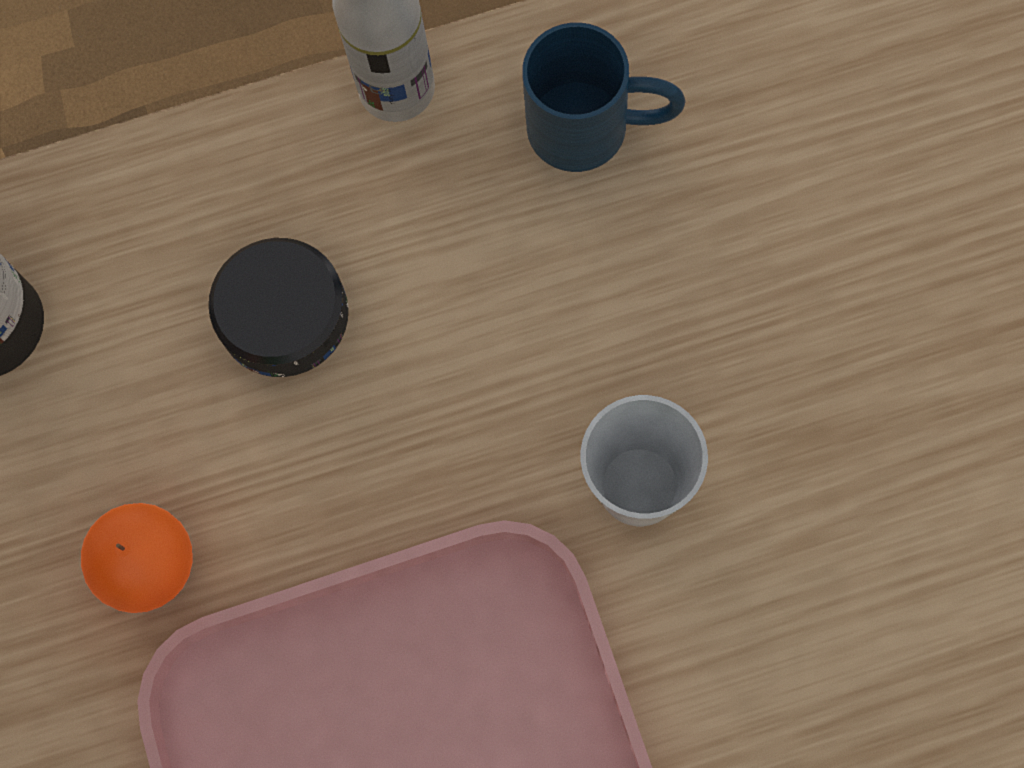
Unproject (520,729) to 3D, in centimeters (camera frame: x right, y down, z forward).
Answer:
(0.5, 20.6, 93.2)

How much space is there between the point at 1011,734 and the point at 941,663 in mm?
56

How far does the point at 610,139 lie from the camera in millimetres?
1006

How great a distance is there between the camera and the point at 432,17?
1871mm

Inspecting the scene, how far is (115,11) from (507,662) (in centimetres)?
122.9

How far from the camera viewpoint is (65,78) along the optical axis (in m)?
1.870

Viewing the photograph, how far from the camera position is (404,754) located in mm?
931

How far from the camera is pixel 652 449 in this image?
97.2 centimetres

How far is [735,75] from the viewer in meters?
1.050

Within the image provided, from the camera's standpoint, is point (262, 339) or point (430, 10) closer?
point (262, 339)

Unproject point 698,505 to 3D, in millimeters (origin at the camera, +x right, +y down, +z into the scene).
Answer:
(115, 75, 968)

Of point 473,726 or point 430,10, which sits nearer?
point 473,726

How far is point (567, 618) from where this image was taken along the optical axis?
0.949 meters

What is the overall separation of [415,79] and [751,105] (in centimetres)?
22.5

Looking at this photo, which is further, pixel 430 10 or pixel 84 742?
pixel 430 10

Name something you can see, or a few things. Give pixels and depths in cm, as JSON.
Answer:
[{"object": "cup", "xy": [643, 458], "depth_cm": 97.4}, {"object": "mug", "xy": [584, 85], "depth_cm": 104.8}]

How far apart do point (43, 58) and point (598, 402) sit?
3.788 feet

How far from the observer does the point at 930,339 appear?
99.2 cm
